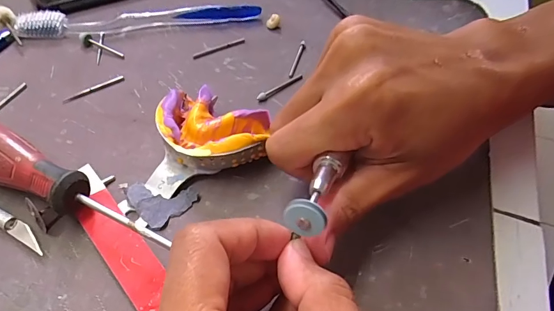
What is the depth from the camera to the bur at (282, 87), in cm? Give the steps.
Edges: (256, 100), (303, 77)
Real span parallel to the image plane ≈ 3.6 cm
Apparent span = √((303 - 256)² + (100 - 77)²) = 52 px
Focal length ≈ 370 px
Distance from the camera = focal length · real span / apparent span = 370 · 3.6 / 52 = 25.6 cm
